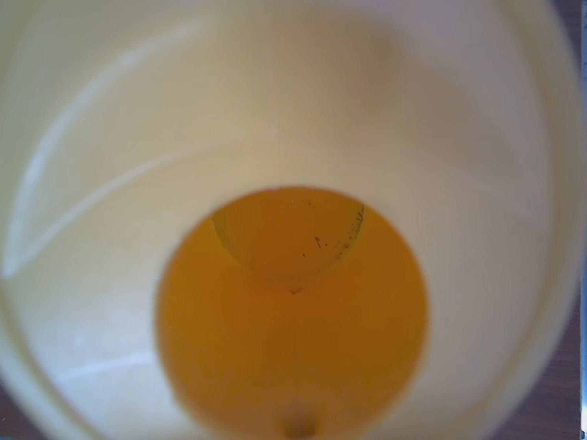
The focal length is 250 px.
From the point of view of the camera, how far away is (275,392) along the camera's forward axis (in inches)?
2.73

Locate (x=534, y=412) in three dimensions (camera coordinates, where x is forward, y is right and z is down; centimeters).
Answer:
(28.3, 27.7, 20.8)

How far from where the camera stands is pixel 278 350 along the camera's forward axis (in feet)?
0.242

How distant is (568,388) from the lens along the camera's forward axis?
283 mm

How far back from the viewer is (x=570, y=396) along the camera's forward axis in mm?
282

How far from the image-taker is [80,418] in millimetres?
63

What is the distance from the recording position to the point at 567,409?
28.1 centimetres

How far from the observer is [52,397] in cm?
6.7

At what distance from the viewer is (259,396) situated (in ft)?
0.209

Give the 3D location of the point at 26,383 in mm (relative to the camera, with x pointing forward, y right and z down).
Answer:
(71, -77, 44)

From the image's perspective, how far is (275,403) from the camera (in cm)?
6.6
